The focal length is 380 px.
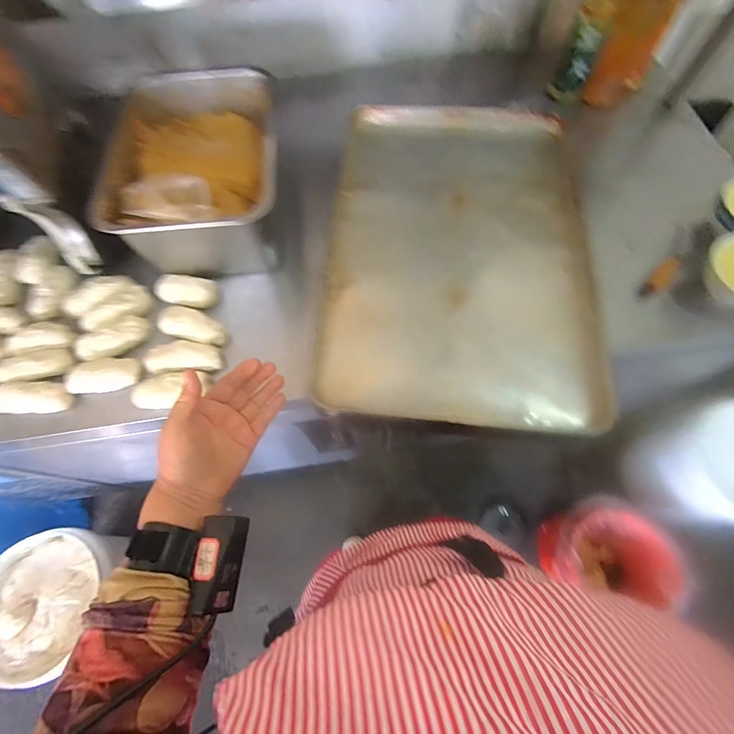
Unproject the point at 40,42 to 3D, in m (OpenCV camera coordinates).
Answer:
(-0.646, -0.642, 0.754)

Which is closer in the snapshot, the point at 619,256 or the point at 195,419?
the point at 195,419

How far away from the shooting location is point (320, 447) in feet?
3.29

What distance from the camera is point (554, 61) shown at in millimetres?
901

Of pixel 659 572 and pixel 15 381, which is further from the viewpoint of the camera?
pixel 659 572

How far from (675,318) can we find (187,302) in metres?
0.85

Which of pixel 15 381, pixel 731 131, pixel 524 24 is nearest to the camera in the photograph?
pixel 15 381

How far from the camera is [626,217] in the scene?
703 millimetres

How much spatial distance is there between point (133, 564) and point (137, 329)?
1.427 feet

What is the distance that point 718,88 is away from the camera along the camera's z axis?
43.10 inches

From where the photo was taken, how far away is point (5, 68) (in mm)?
486

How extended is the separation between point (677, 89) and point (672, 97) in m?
0.02

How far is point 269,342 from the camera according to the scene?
71.9cm

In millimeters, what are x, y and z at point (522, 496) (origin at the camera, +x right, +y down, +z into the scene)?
(506, 421, 1244)

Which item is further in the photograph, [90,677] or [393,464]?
[393,464]

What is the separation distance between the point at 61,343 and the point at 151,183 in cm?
29.9

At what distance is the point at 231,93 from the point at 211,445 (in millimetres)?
670

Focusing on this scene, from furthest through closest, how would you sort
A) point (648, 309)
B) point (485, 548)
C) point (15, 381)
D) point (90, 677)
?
point (648, 309) > point (15, 381) > point (485, 548) > point (90, 677)

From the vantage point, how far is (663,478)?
1.15m

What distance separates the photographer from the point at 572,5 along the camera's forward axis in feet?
2.65

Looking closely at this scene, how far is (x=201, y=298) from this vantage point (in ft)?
2.14

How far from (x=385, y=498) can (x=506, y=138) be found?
1075 mm

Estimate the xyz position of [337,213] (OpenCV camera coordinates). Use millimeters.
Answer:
(-50, -259, 644)
